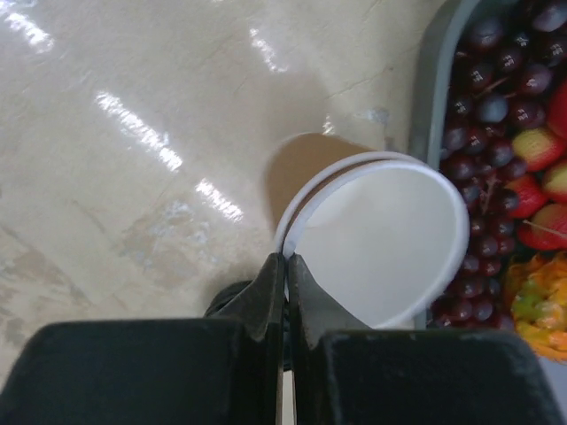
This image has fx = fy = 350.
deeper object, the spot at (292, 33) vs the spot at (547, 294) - the spot at (547, 294)
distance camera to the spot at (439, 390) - 3.0 cm
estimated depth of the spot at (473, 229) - 28.8 cm
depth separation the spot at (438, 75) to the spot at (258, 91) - 4.9 cm
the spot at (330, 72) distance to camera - 25.0 cm
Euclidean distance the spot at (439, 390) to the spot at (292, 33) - 24.7 cm
